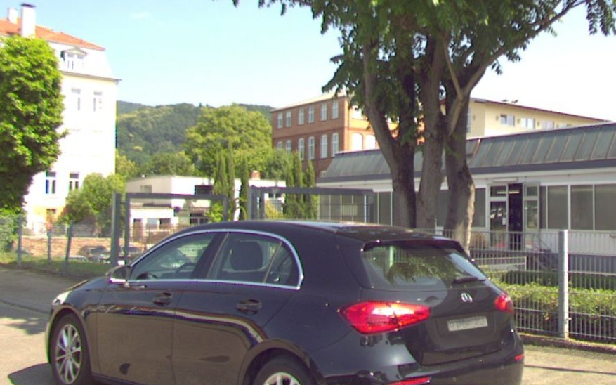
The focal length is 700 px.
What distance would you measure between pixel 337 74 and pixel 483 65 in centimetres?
260

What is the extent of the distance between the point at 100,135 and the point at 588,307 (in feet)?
212

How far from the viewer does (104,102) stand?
224ft

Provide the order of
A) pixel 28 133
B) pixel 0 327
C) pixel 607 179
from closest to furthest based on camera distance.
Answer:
pixel 0 327 → pixel 28 133 → pixel 607 179

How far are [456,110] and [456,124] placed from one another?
4.14ft

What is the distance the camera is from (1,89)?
18542 mm

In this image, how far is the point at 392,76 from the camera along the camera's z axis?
11.3m

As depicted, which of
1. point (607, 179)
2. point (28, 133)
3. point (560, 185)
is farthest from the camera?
point (560, 185)

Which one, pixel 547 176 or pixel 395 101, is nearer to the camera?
pixel 395 101

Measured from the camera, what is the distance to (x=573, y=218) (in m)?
29.6

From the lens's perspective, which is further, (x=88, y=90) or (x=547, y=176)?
(x=88, y=90)

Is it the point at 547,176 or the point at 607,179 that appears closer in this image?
the point at 607,179

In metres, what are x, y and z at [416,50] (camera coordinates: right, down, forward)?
(1.44, -1.83, 9.14)

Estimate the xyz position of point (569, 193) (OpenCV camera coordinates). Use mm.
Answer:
(11669, 56, 29914)

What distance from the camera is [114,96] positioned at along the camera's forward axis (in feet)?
227

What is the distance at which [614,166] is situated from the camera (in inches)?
1127

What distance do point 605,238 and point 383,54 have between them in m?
22.0

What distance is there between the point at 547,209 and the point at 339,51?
73.9ft

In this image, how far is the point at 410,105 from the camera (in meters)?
11.3

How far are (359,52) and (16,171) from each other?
40.1 ft

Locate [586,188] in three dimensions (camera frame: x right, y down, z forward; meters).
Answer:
(12.13, -0.15, 29.12)

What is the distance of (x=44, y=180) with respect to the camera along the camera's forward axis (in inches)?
785

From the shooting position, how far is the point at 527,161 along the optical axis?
33183 millimetres
